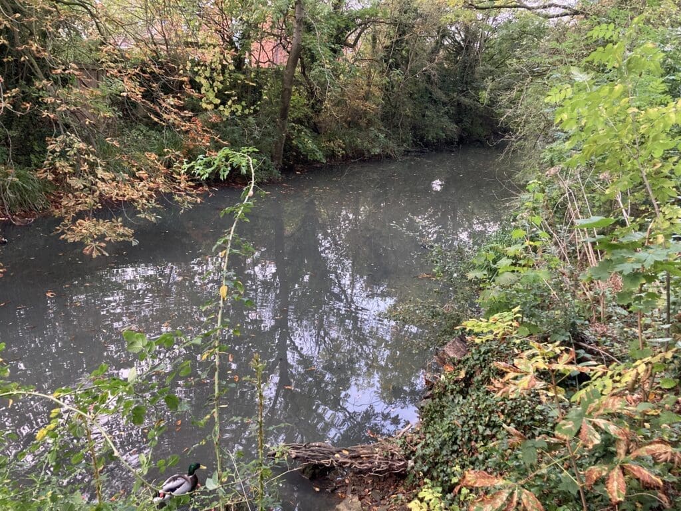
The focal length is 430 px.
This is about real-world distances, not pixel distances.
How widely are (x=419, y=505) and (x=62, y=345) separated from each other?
13.0 ft

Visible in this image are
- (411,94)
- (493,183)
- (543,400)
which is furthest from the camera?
(411,94)

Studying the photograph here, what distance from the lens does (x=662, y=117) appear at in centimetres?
155

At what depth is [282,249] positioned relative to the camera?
7.73 m

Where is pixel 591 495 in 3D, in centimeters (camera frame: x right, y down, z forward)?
(96, 92, 165)

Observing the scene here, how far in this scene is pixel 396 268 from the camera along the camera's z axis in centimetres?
696

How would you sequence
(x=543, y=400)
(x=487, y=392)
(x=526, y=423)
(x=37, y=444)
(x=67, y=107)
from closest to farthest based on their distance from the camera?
(x=37, y=444) → (x=543, y=400) → (x=526, y=423) → (x=487, y=392) → (x=67, y=107)

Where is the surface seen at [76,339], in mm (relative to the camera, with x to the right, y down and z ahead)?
(-2805, 888, 4578)

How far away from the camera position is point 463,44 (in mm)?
17594

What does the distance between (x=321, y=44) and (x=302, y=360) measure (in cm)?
986

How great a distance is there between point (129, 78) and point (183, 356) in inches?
143

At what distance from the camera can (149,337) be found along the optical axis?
15.3 feet

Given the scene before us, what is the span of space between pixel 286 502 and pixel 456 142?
64.1 ft

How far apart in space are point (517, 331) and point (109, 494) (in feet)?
9.13

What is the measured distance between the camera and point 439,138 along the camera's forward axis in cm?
1900

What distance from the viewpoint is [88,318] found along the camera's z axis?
498cm

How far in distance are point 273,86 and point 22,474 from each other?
38.3 feet

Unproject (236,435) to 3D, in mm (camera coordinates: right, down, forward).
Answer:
(-821, 1419, 3395)

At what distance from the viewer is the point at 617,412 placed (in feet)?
4.66

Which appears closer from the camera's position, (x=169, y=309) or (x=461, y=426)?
(x=461, y=426)

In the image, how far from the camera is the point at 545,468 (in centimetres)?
149

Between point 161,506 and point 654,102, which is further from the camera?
point 654,102

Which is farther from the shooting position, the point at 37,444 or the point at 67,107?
the point at 67,107
